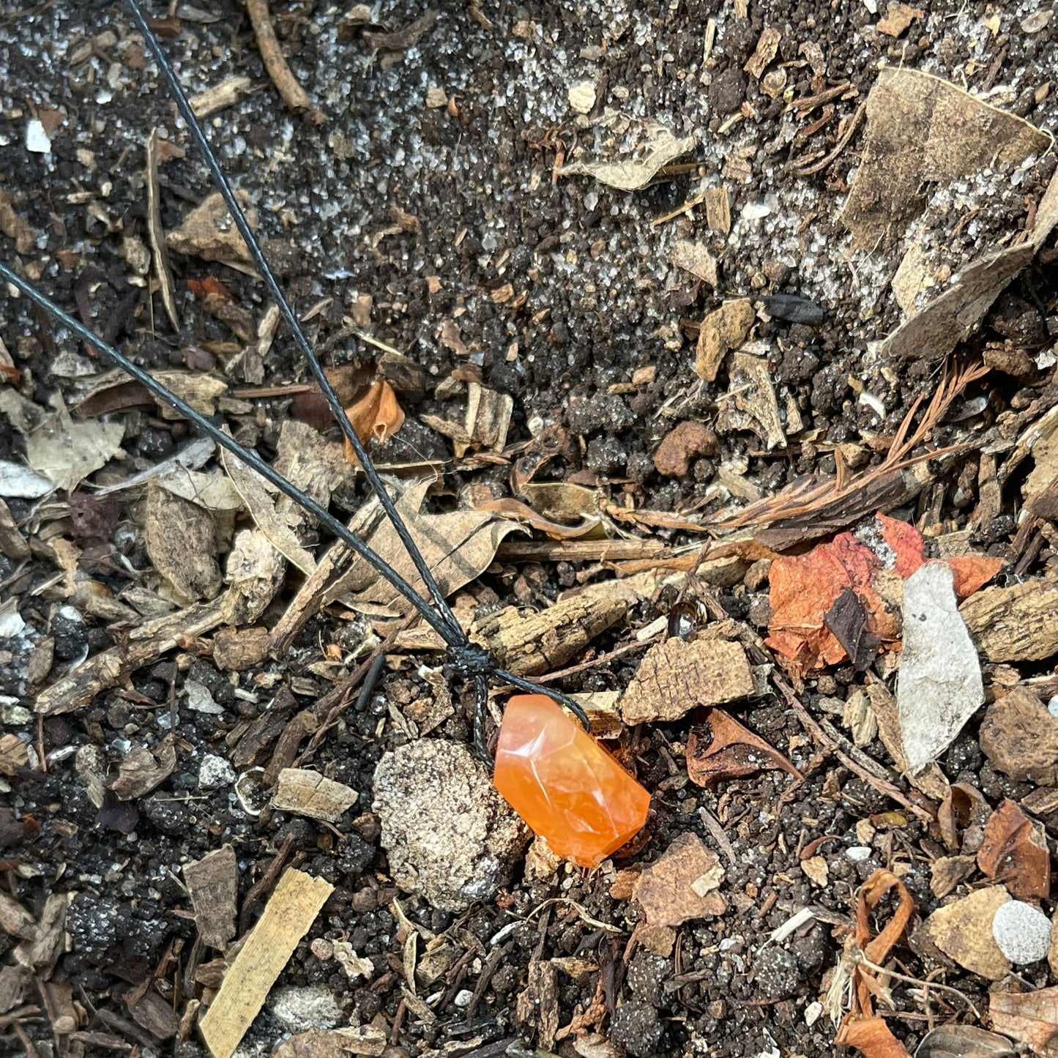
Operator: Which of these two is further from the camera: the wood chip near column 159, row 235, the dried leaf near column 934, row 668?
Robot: the wood chip
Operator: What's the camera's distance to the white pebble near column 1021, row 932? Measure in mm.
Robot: approximately 170 mm
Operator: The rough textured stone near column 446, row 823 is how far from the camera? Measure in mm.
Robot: approximately 195 mm
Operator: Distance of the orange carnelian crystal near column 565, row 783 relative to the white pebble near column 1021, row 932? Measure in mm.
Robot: approximately 59 mm
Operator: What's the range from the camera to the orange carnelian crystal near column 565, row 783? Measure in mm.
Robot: approximately 186 mm
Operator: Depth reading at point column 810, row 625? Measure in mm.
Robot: approximately 191 mm
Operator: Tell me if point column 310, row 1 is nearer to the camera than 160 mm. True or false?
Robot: false
